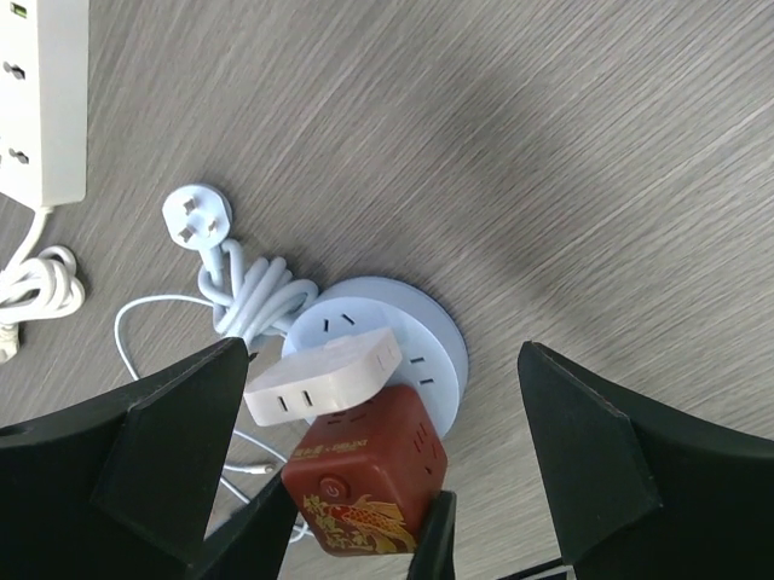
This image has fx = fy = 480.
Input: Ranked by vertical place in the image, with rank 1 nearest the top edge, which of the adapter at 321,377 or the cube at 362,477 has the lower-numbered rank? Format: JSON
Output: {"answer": "the adapter"}
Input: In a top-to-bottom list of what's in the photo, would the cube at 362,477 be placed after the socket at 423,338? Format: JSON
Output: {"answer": "yes"}
